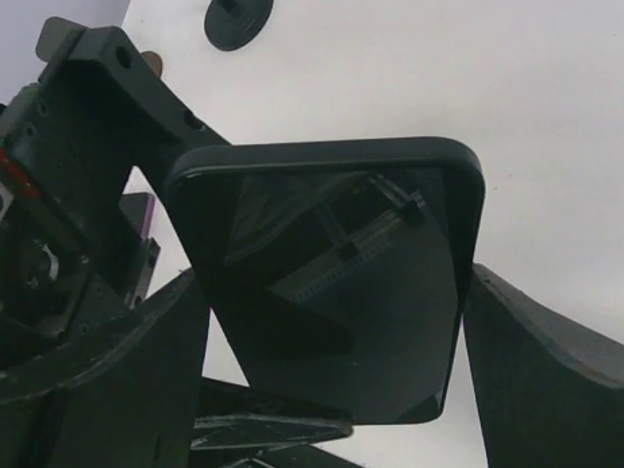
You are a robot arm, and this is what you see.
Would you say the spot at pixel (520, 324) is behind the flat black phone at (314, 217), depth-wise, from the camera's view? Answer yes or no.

No

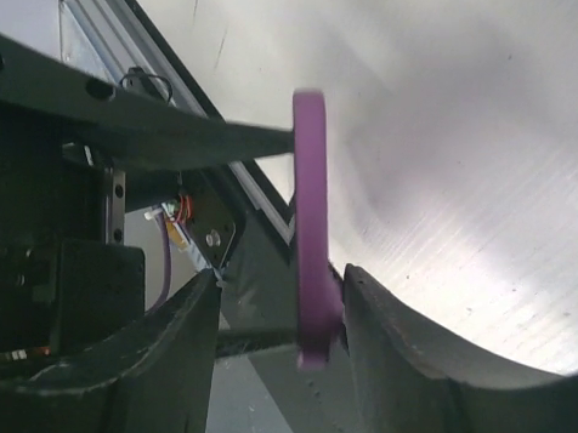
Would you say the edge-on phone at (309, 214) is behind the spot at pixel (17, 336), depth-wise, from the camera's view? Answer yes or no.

No

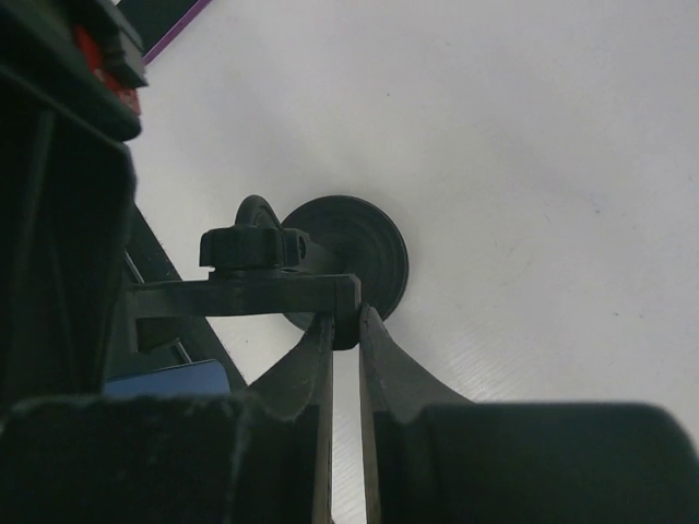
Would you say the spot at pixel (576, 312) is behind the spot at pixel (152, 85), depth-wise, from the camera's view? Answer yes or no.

No

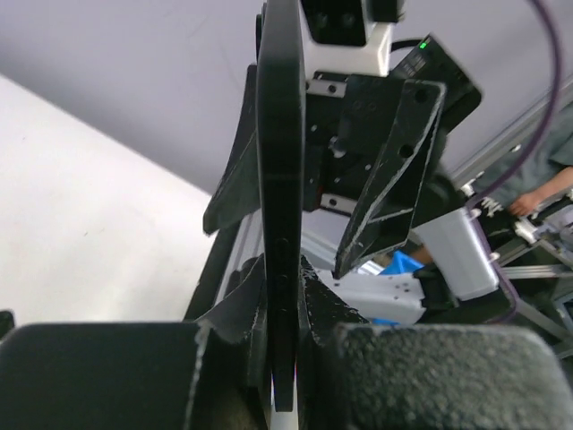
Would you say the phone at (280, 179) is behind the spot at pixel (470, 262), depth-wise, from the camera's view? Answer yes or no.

No

